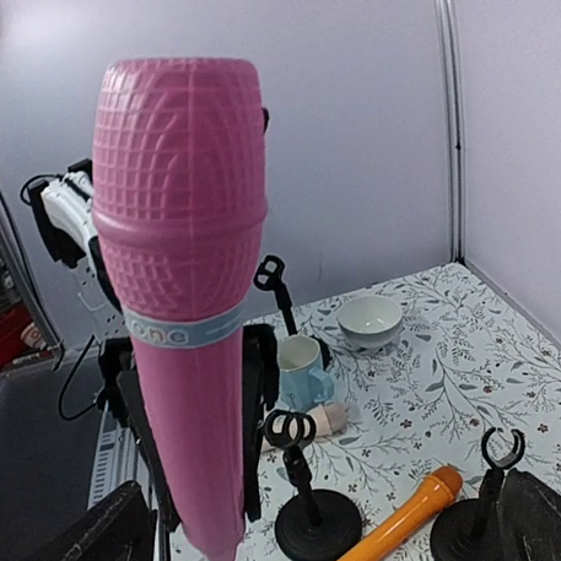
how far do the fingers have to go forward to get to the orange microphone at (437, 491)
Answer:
0.248 m
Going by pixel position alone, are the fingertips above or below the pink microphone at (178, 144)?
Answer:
Below
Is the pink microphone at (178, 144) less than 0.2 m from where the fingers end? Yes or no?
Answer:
Yes
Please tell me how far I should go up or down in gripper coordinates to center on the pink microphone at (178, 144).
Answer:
0.081 m up
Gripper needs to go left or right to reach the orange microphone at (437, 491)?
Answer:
Right
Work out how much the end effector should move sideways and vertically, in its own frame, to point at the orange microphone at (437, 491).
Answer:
0.142 m to the right, then 0.328 m down
